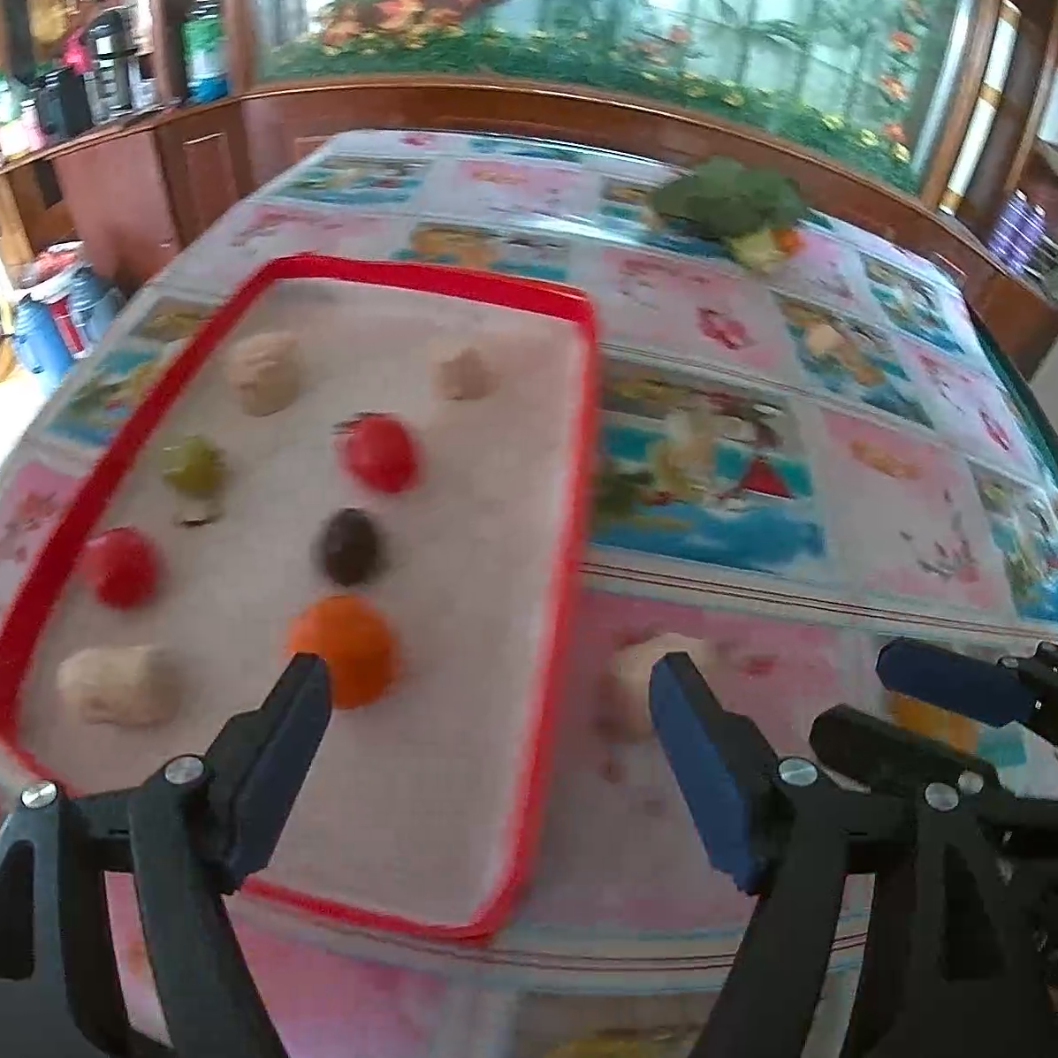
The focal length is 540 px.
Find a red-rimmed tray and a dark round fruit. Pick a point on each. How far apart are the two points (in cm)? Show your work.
Red-rimmed tray: at (46, 609), depth ≈ 16.4 cm
Dark round fruit: at (351, 544), depth ≈ 18.2 cm
Difference across the image ≈ 13.5 cm
Depth difference = 18.2 − 16.4 = 1.8 cm
Straight-line distance = √(difference across the image² + depth difference²) = √(13.5² + 1.8²) = 13.6 cm
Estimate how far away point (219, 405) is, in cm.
24.4
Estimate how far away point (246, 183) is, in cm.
113.3
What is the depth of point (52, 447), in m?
0.218
